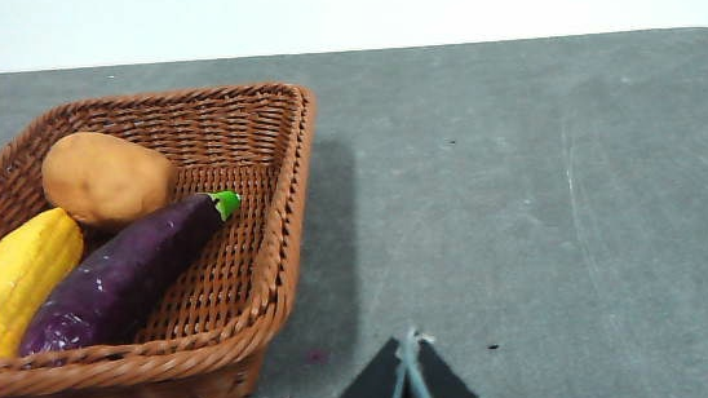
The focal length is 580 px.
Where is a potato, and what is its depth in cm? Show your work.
Pixel: (109, 181)
Endpoints: (43, 161), (167, 202)
Apparent size = √((167 - 43)² + (202 - 161)²) = 131 px
Actual size ≈ 7.6 cm
Depth = focal length · actual size / apparent size = 580 · 7.6 / 131 = 33.6 cm
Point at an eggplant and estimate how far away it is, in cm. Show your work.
Pixel: (102, 301)
Endpoints: (97, 249), (158, 299)
Apparent size = √((158 - 97)² + (299 - 249)²) = 79 px
Actual size ≈ 3.8 cm
Depth = focal length · actual size / apparent size = 580 · 3.8 / 79 = 27.9 cm
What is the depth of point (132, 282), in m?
0.279
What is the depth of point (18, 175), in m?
0.366
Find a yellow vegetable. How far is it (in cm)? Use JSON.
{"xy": [39, 252], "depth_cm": 29.6}
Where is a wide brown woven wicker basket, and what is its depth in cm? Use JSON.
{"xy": [240, 137], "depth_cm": 45.0}
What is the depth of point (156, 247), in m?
0.302
